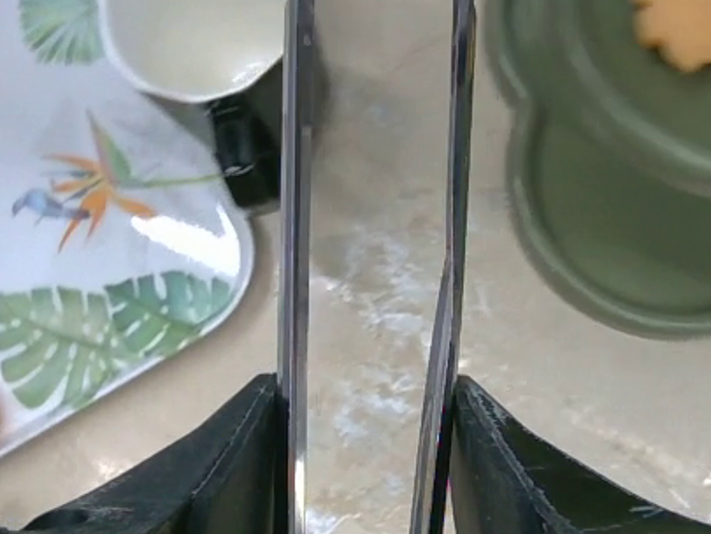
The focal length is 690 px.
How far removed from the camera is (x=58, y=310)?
14.59 inches

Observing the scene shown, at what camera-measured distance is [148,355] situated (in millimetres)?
361

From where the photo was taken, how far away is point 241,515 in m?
0.093

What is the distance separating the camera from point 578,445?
0.329m

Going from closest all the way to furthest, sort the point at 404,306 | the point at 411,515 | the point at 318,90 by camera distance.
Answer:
the point at 411,515
the point at 404,306
the point at 318,90

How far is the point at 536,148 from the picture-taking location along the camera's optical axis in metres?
0.351

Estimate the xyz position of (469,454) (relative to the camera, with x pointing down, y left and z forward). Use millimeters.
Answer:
(30, -19, 110)

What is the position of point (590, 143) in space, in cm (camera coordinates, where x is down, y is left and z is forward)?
(-6.2, -11.9, 35.0)

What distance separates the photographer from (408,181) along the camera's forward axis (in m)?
0.366

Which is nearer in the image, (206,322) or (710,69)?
(710,69)

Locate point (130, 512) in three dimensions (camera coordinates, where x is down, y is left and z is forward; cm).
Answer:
(2.7, 2.5, 7.6)

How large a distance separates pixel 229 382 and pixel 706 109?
250mm

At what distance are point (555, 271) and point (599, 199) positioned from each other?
0.145 feet

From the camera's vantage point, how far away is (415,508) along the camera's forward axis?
32.8 cm

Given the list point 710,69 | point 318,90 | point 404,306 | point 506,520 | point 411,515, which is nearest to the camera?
point 506,520

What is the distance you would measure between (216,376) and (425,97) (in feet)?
0.604

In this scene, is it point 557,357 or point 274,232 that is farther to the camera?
point 274,232

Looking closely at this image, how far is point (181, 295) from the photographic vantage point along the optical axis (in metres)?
0.365

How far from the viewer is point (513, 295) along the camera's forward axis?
0.347 meters

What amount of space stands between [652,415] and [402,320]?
130 millimetres

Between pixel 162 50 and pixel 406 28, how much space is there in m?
0.148

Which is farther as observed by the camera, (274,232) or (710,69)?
(274,232)

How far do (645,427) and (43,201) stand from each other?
0.336 metres
